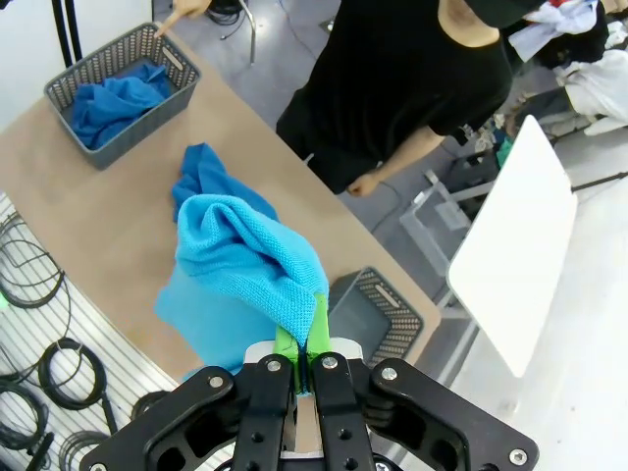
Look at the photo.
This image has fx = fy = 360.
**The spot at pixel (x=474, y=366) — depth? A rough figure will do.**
2.07 m

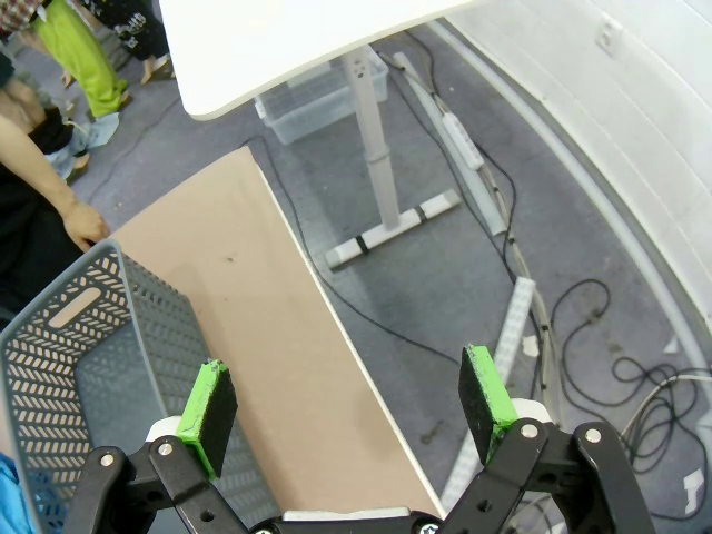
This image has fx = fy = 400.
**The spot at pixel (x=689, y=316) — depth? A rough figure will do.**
1.14 m

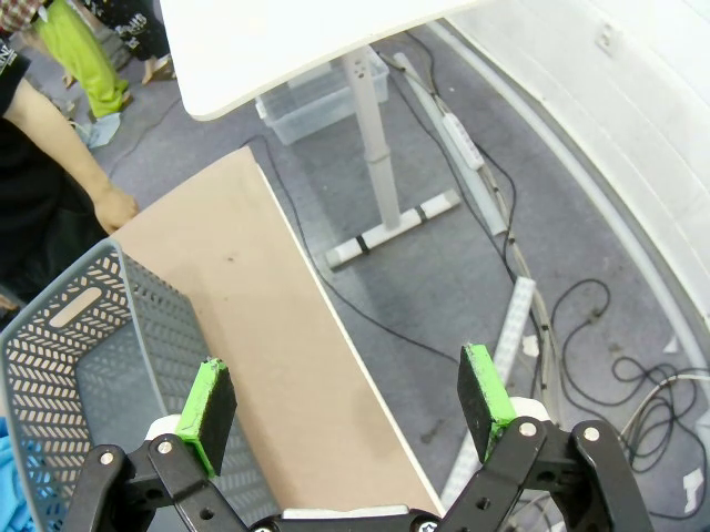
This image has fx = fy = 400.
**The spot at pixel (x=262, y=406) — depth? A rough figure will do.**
0.40 m

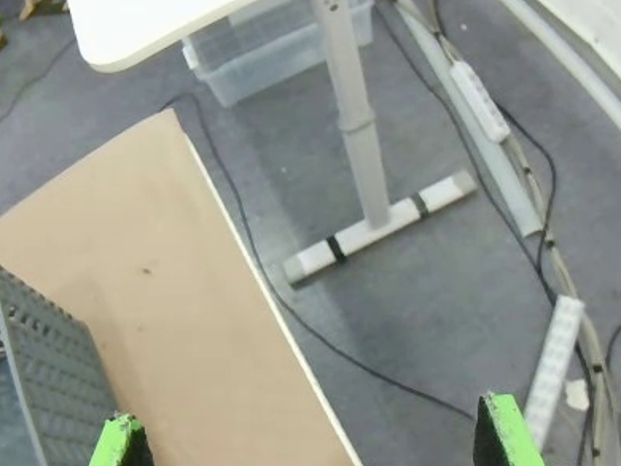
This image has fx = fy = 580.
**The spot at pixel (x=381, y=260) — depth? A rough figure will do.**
1.44 m

